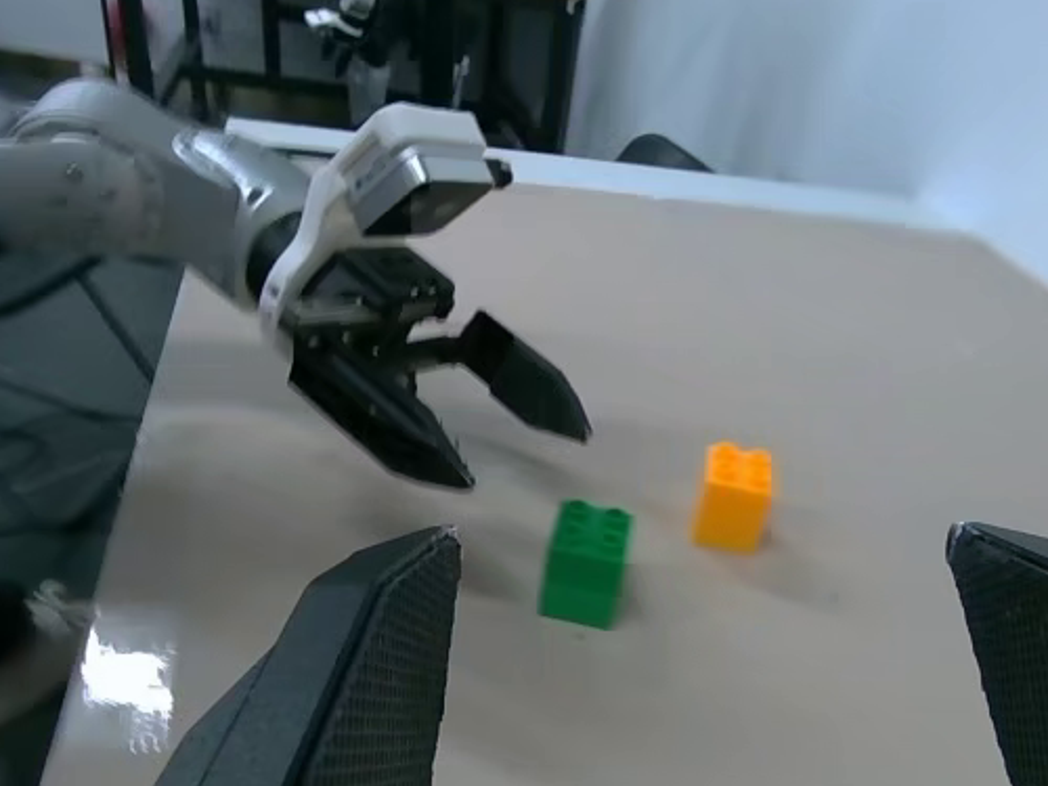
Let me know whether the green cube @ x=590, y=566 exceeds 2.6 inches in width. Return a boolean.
false
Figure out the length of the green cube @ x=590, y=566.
2 inches
